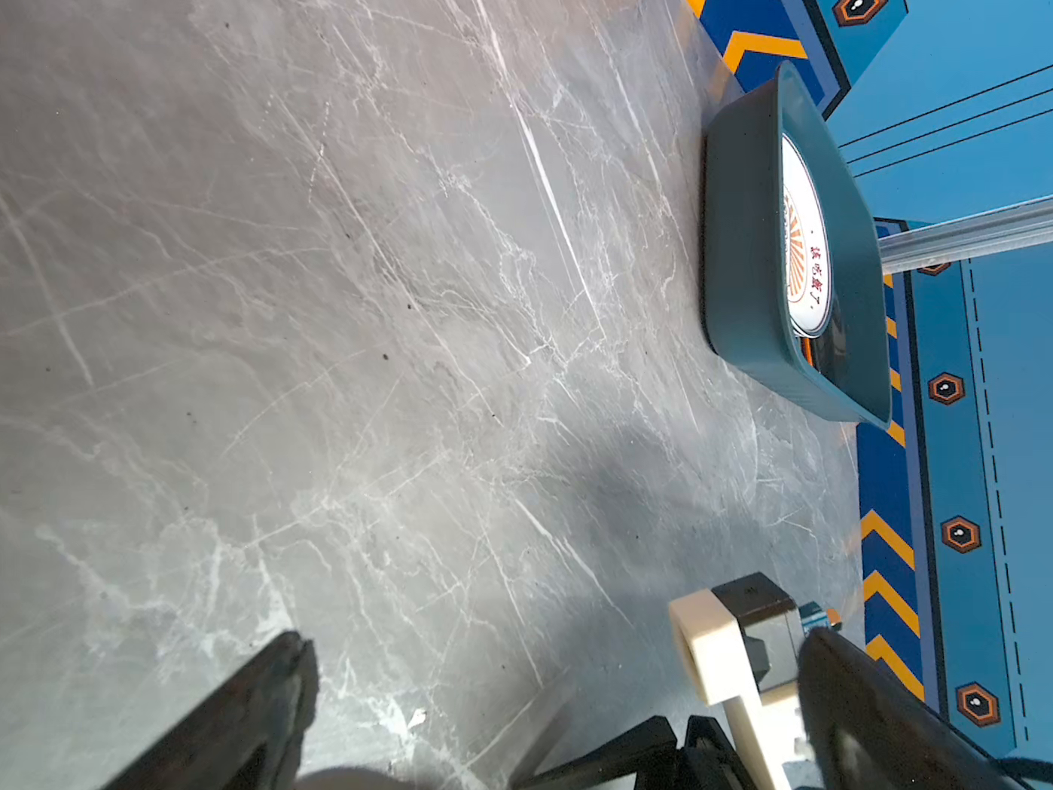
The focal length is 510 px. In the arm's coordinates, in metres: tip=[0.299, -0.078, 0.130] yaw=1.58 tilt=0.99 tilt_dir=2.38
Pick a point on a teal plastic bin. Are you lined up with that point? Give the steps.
Teal plastic bin: pixel (748, 316)
Spot straight below the gripper: (296, 575)
Offset right in the image ≈ 0.288 m
Offset up in the image ≈ 0.136 m
Image right, in the arm's axes = (cos(yaw), sin(yaw)) = (cos(1.58), sin(1.58)) = (-0.009, 1.000)
Image up, in the arm's axes = (-sin(yaw), cos(yaw)) = (-1.000, -0.009)
Move = offset right × image right + offset up × image up = 0.288 × (-0.009, 1.000) + 0.136 × (-1.000, -0.009) = (-0.139, 0.287) m
Goal = tip + move = (0.299, -0.078) + (-0.139, 0.287) = (0.160, 0.209) m
Distance to move = √((-0.139)² + 0.287²) = 0.319 m
Lined up (within 0.02 m)? 0.319 ≥ 0.02, so no
